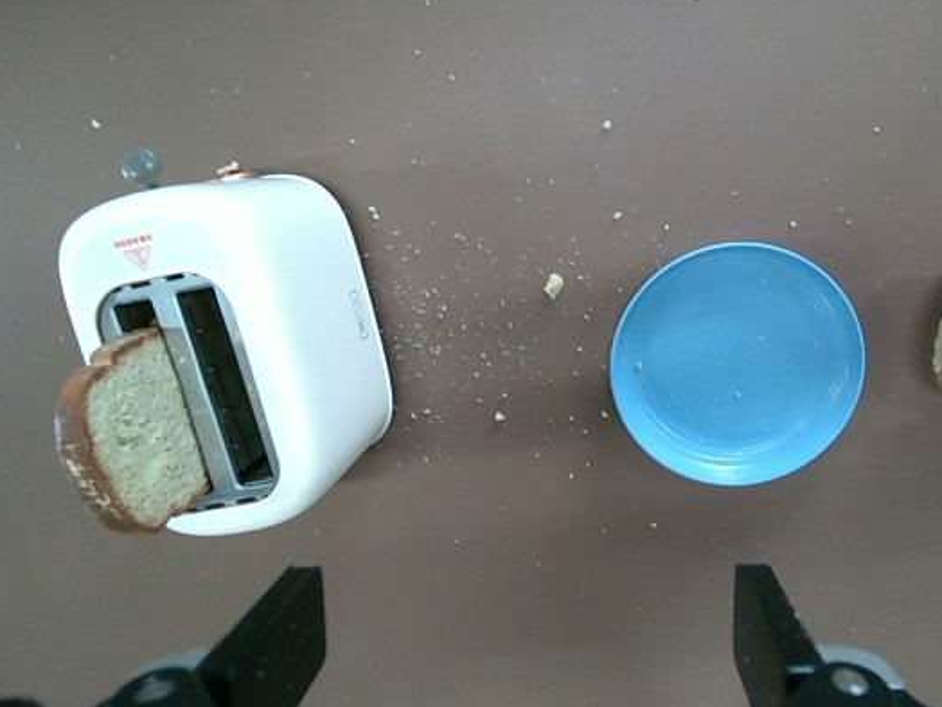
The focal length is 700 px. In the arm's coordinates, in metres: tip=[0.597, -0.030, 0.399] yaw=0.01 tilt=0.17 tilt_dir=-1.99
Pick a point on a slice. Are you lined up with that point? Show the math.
Slice: pixel (124, 432)
Where the gripper would land: (598, 272)
Gap right in the picture ≈ -0.254 m
Gap up in the picture ≈ -0.049 m
Picture right, in the arm's axes = (cos(yaw), sin(yaw)) = (cos(0.01), sin(0.01)) = (1.000, 0.010)
Picture up, in the arm's axes = (-sin(yaw), cos(yaw)) = (-0.010, 1.000)
Move = gap right * picture right + gap up * picture up = -0.254 * (1.000, 0.010) + (-0.049) * (-0.010, 1.000) = (-0.254, -0.052) m
New position = tip + move = (0.597, -0.030) + (-0.254, -0.052) = (0.343, -0.082) m
Distance to move = sqrt((-0.254)^2 + (-0.052)^2) = 0.259 m
Lined up (within 0.02 m)? 0.259 >= 0.02, so no
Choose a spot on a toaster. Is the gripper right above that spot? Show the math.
Toaster: pixel (239, 261)
Where the gripper would land: (598, 272)
Gap right in the picture ≈ -0.204 m
Gap up in the picture ≈ 0.036 m
Picture right, in the arm's axes = (cos(yaw), sin(yaw)) = (cos(0.01), sin(0.01)) = (1.000, 0.010)
Picture up, in the arm's axes = (-sin(yaw), cos(yaw)) = (-0.010, 1.000)
Move = gap right * picture right + gap up * picture up = -0.204 * (1.000, 0.010) + 0.036 * (-0.010, 1.000) = (-0.204, 0.034) m
New position = tip + move = (0.597, -0.030) + (-0.204, 0.034) = (0.393, 0.004) m
Distance to move = sqrt((-0.204)^2 + 0.034^2) = 0.207 m
Lined up (within 0.02 m)? 0.207 >= 0.02, so no
